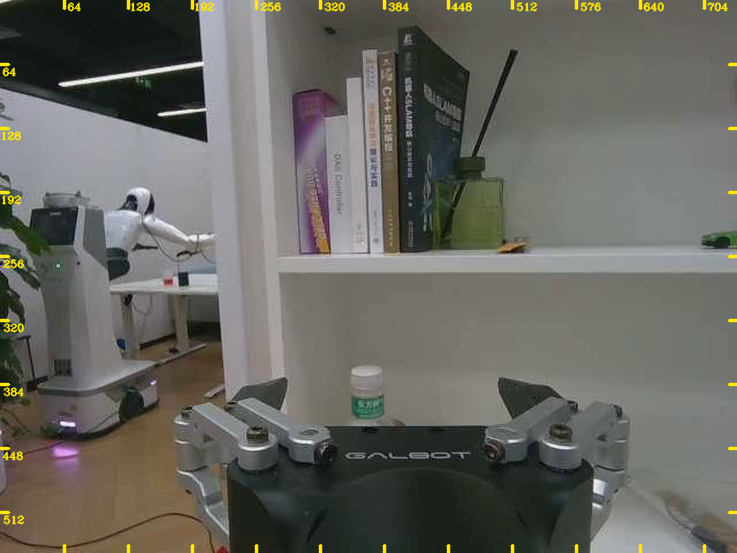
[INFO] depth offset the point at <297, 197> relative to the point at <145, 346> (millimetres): -3770
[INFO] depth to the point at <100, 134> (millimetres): 4085
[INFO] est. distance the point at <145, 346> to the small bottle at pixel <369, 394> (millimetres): 4406
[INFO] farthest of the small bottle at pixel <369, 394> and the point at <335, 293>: point at <335, 293>
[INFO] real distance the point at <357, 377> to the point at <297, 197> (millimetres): 241
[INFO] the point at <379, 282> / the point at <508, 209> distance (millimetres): 236
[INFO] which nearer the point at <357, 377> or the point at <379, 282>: point at <357, 377>
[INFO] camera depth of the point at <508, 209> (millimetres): 683
